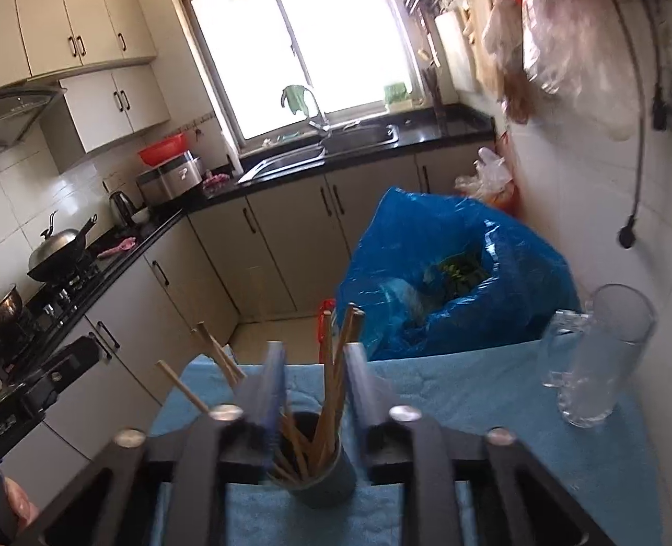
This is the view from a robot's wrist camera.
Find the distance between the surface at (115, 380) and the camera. roughly 0.90m
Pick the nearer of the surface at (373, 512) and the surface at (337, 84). the surface at (373, 512)
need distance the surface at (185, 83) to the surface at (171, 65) roughly 0.17m
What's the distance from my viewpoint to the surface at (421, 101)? roughly 1.48m
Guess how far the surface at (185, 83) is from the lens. roughly 1.52m
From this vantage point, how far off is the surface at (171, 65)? roughly 1.45m
